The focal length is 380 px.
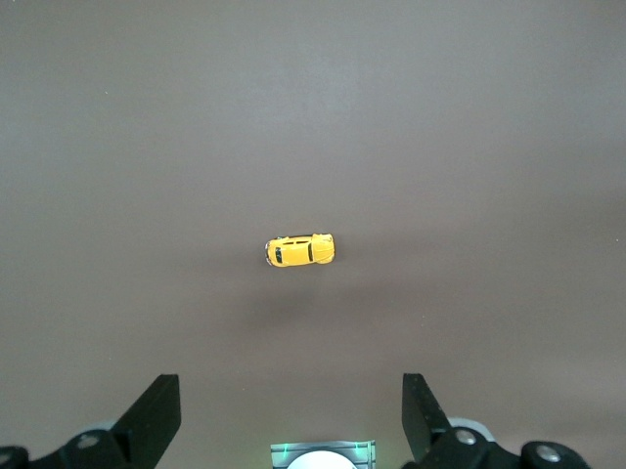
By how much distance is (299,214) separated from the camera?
0.610m

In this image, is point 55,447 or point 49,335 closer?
point 49,335

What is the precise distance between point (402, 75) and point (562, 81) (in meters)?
0.243

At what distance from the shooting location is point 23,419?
69.1 cm

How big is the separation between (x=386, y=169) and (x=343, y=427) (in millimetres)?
471

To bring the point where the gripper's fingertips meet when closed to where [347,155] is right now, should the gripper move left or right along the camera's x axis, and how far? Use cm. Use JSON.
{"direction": "right", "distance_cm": 6.0}

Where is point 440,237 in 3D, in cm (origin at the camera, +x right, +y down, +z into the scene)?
(20.3, -0.1, 61.8)

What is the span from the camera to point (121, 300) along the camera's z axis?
64.1cm

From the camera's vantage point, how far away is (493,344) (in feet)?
2.160

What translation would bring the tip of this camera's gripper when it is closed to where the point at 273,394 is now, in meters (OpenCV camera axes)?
(-0.066, 0.218, 0.516)

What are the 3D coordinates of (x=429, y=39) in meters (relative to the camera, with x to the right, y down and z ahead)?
(0.167, -0.293, 0.553)

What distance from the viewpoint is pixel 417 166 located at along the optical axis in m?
0.593

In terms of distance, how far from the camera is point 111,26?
54.9 centimetres

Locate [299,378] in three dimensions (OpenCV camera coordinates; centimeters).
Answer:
(-2.9, 24.9, 67.3)

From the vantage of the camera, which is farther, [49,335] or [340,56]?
[49,335]

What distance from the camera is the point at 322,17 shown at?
1.792 feet

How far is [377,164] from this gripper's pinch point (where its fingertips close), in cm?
47.6

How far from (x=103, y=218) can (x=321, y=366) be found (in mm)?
443

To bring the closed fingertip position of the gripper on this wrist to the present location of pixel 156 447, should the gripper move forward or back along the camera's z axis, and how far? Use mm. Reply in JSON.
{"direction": "back", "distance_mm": 34}

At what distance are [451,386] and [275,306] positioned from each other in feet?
1.140

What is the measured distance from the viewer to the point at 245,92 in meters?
0.569

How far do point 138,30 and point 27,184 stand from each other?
0.299m

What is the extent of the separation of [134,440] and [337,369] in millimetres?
587

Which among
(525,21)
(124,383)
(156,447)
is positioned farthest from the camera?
(124,383)

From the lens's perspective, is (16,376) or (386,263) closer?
(386,263)

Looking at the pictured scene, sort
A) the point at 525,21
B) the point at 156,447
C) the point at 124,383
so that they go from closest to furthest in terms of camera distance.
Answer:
the point at 156,447 < the point at 525,21 < the point at 124,383

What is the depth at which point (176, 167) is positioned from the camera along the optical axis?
0.594 m
